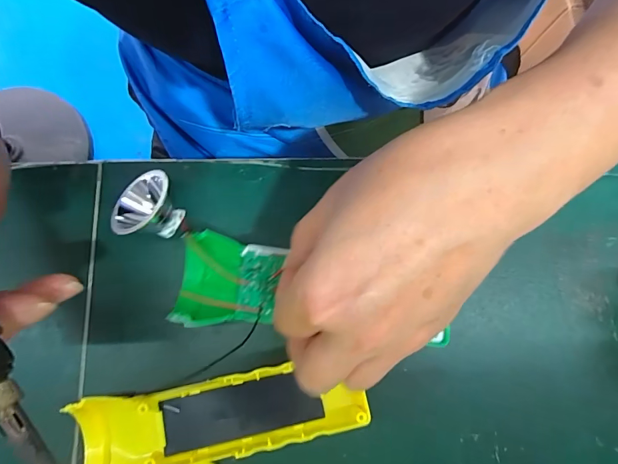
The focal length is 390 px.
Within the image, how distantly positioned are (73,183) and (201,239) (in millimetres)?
106

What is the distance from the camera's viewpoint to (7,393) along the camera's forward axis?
5.22 inches

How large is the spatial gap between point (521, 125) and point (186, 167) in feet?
0.667

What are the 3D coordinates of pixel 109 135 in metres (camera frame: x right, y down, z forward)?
(-0.532, -0.258, 1.056)

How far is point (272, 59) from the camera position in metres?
0.178

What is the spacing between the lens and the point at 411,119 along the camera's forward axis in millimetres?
329

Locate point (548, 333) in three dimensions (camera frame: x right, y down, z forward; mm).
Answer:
(151, 64, 246)

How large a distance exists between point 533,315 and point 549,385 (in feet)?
0.141

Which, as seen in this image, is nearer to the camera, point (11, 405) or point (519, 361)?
point (11, 405)

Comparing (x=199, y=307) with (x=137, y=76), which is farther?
(x=137, y=76)

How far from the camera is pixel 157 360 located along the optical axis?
0.241 meters

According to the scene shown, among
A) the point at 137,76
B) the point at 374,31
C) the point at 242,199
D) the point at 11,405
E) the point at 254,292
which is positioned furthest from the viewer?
the point at 137,76

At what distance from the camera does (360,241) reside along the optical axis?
14.1cm

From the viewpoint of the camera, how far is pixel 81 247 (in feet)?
0.831

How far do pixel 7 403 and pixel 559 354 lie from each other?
282 millimetres

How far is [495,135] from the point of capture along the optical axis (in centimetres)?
13.3

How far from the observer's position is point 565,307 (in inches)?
9.84

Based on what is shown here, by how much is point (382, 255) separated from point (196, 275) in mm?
145

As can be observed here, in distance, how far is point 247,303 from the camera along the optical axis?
0.727 feet

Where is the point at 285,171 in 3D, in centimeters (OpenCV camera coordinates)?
(-1.6, -4.1, 26.8)

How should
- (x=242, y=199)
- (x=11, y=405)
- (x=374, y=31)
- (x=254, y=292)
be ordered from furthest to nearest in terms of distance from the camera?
(x=242, y=199) → (x=254, y=292) → (x=374, y=31) → (x=11, y=405)

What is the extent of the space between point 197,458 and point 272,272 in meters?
0.108

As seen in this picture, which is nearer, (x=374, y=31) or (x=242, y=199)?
(x=374, y=31)
